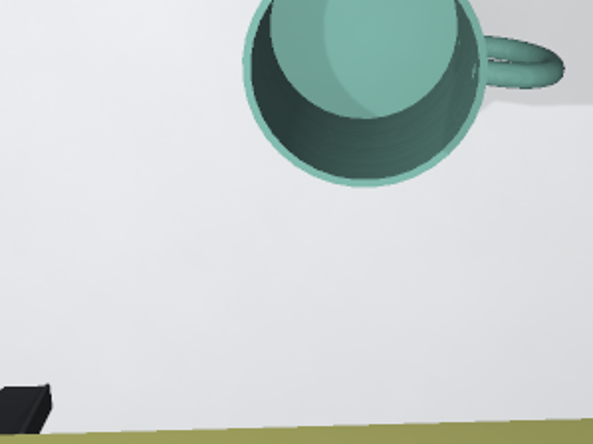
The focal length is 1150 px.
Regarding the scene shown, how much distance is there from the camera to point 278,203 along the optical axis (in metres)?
0.549

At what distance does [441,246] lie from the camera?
1.810 ft

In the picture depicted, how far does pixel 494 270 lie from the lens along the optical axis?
554 millimetres

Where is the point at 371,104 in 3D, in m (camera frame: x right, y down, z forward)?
(0.035, -0.054, 0.527)

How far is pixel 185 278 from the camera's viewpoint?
0.564 meters

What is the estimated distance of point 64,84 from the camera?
53.6 cm

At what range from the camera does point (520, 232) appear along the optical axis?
1.796ft

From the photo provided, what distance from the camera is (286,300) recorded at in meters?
0.565

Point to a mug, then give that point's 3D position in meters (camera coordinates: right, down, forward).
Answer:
(373, 58), at (0.035, -0.075, 0.520)

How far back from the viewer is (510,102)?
52.7cm
